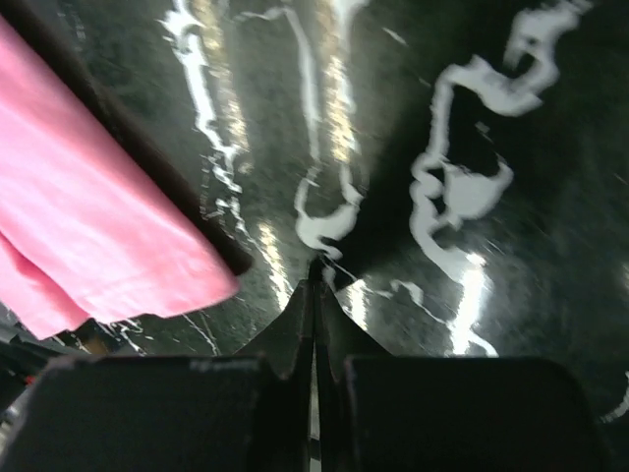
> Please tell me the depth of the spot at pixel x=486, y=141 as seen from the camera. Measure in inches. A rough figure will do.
4 inches.
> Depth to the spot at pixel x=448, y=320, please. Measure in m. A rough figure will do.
0.14 meters.
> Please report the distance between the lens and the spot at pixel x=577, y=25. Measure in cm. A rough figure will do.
7 centimeters.
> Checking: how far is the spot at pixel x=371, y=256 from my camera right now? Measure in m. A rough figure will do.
0.13 meters.
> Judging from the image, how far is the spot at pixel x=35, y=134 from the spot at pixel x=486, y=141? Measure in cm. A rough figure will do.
14 centimeters.
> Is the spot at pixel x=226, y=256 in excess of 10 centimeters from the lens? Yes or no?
Yes.
